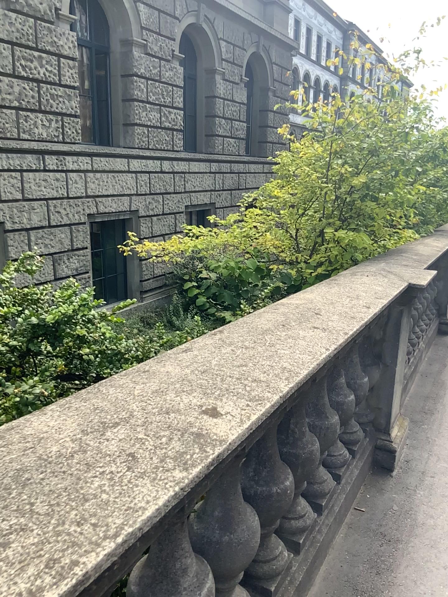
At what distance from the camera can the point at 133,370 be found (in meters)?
1.08

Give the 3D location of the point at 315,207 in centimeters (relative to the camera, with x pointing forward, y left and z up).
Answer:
(380, -70, 65)

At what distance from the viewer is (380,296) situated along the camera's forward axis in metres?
1.97

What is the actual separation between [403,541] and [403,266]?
1303mm

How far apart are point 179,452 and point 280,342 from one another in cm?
60

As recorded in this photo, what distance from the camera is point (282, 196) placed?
157 inches

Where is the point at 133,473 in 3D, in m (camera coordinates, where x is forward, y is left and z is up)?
(0.69, 0.13, -0.25)

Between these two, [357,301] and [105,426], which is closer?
[105,426]

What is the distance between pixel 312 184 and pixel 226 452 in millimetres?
3246

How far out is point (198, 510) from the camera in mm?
1182

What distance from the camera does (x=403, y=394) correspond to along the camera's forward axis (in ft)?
12.4

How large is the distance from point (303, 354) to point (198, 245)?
2849mm

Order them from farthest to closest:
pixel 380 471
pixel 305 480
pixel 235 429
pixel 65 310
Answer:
pixel 380 471 → pixel 305 480 → pixel 65 310 → pixel 235 429

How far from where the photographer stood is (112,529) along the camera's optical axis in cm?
59

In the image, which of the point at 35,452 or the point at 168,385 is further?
the point at 168,385

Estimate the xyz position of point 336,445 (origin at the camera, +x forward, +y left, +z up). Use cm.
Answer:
(215, -49, -66)

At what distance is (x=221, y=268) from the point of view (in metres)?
3.81

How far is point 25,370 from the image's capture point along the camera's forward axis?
1.68 metres

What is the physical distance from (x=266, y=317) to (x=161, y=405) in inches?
27.5

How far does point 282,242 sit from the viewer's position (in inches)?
150

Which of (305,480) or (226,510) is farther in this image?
(305,480)

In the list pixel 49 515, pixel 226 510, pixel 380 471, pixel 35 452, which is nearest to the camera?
pixel 49 515

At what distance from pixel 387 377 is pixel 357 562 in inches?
42.2
